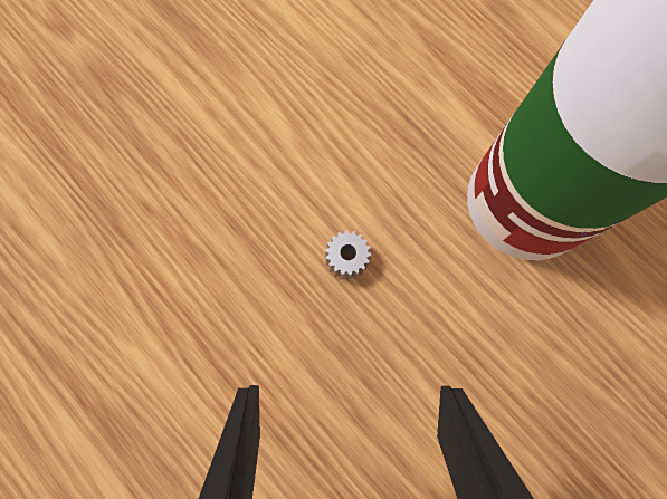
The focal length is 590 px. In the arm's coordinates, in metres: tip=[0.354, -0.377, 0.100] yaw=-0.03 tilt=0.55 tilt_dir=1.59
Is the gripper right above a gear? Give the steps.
Gear: at (348, 247)
Spot straight below the gripper: (337, 397)
Gap right in the picture: about 0.006 m
Gap up in the picture: about 0.071 m
Picture right, in the arm's axes = (cos(yaw), sin(yaw)) = (cos(-0.03), sin(-0.03)) = (1.000, -0.030)
Picture up, in the arm's axes = (-sin(yaw), cos(yaw)) = (0.030, 1.000)
Move = gap right * picture right + gap up * picture up = 0.006 * (1.000, -0.030) + 0.071 * (0.030, 1.000) = (0.008, 0.071) m
New position = tip + move = (0.354, -0.377) + (0.008, 0.071) = (0.362, -0.306) m
Length of the move = sqrt(0.008^2 + 0.071^2) = 0.071 m
Lined up (within 0.02 m)? 0.071 >= 0.02, so no
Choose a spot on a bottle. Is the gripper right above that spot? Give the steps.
Bottle: at (583, 131)
Spot straight below the gripper: (337, 397)
Gap right in the picture: about 0.073 m
Gap up in the picture: about 0.081 m
Picture right, in the arm's axes = (cos(yaw), sin(yaw)) = (cos(-0.03), sin(-0.03)) = (1.000, -0.030)
Picture up, in the arm's axes = (-sin(yaw), cos(yaw)) = (0.030, 1.000)
Move = gap right * picture right + gap up * picture up = 0.073 * (1.000, -0.030) + 0.081 * (0.030, 1.000) = (0.075, 0.079) m
New position = tip + move = (0.354, -0.377) + (0.075, 0.079) = (0.429, -0.298) m
Length of the move = sqrt(0.075^2 + 0.079^2) = 0.109 m
Lined up (within 0.02 m)? 0.109 >= 0.02, so no
